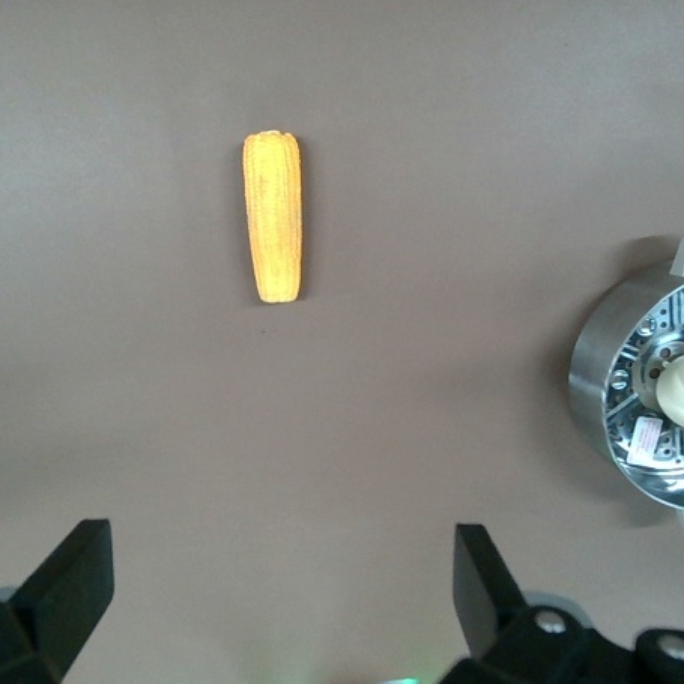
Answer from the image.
Give me the width of the corn, please.
A) 7.2 cm B) 4.7 cm C) 3.1 cm D) 2.0 cm
=> B
Now find how far the pot near x=662, y=346 is from the corn near x=271, y=154.
A) 62.6 cm B) 18.3 cm C) 41.6 cm D) 27.6 cm
=> C
What is the longest dimension of the corn?
A) 15.2 cm B) 7.4 cm
=> A
